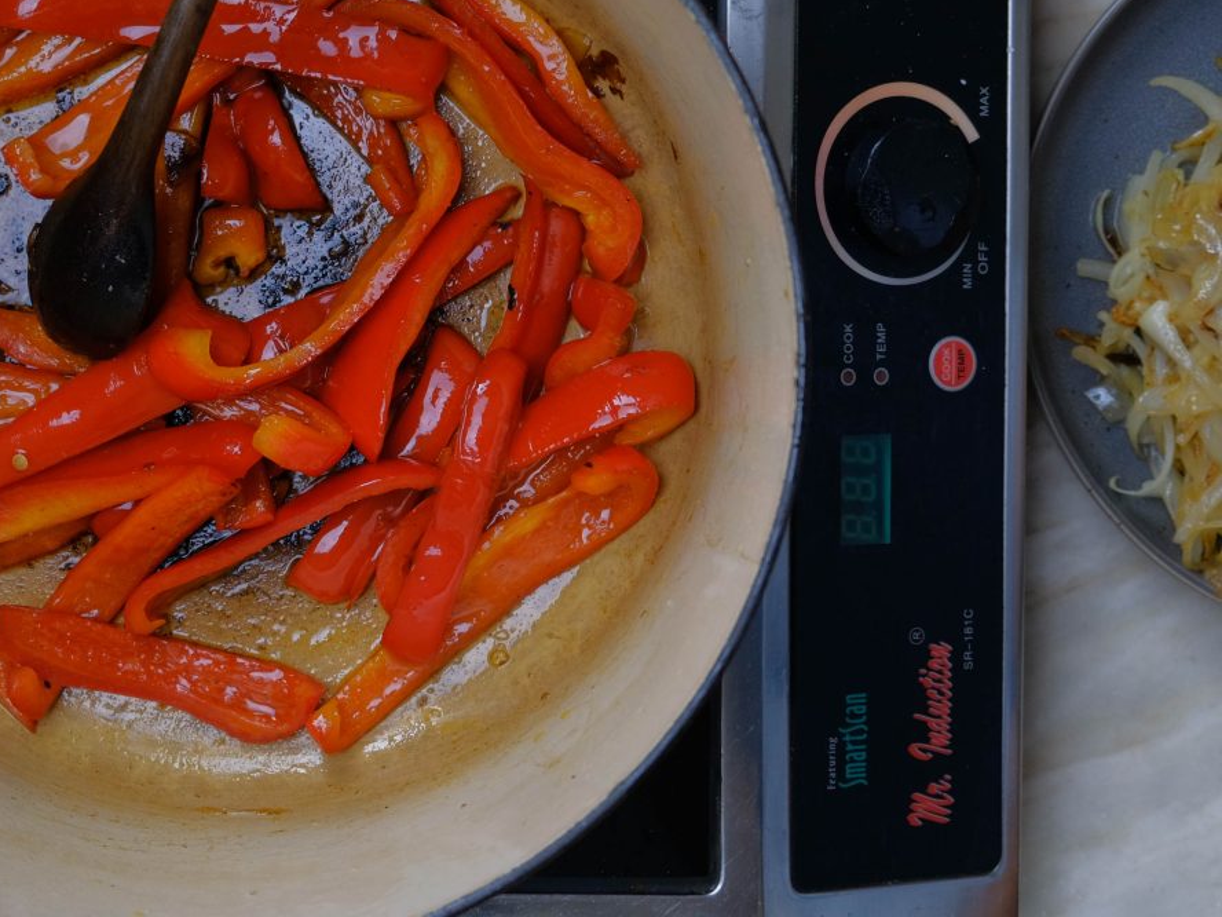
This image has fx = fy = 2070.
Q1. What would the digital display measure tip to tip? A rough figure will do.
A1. 33 mm.

